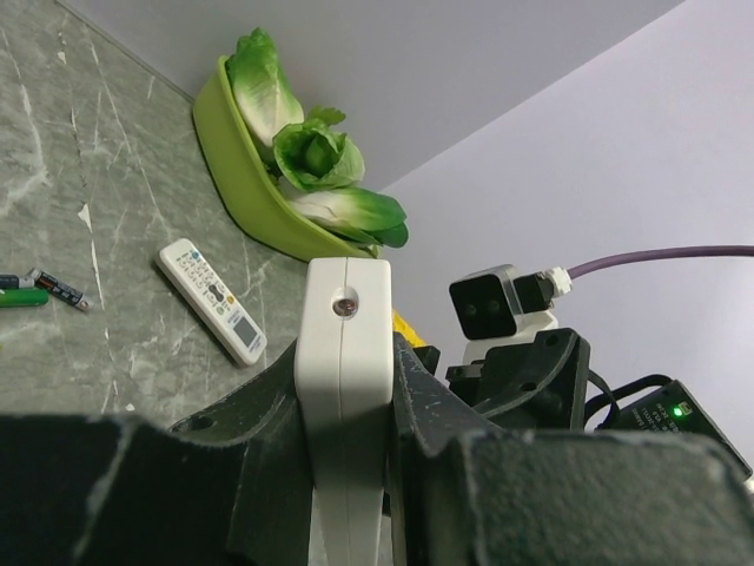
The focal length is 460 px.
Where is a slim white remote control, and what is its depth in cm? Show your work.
Location: (182, 262)
Edge pixels: (168, 246), (257, 359)
Size in the image = √((257 − 168)² + (359 − 246)²) = 144 px
Real size ≈ 12.9 cm
Distance = focal length × real size ÷ size in the image = 460 × 12.9 ÷ 144 = 41.2 cm
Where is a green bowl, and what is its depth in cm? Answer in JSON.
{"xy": [257, 206], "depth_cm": 55.1}
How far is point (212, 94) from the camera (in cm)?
58.3
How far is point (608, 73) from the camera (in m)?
0.877
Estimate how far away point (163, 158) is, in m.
0.507
